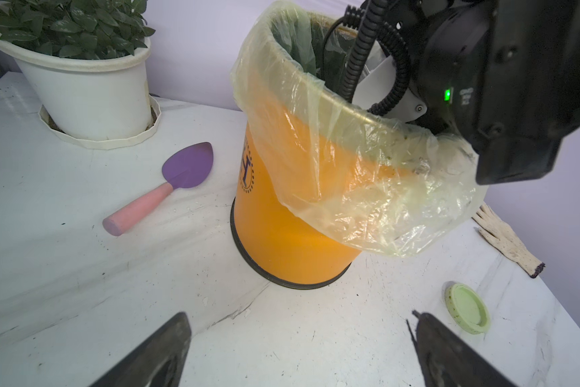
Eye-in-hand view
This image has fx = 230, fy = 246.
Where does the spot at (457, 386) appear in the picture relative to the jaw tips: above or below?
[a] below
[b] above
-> a
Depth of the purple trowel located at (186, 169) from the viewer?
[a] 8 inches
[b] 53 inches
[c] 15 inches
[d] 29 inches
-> c
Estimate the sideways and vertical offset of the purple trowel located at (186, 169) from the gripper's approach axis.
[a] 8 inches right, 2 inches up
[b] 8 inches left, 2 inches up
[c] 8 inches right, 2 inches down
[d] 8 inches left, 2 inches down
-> d
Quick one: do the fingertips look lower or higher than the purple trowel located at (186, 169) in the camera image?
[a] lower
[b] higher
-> a
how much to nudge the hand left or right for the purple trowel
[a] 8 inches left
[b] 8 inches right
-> a
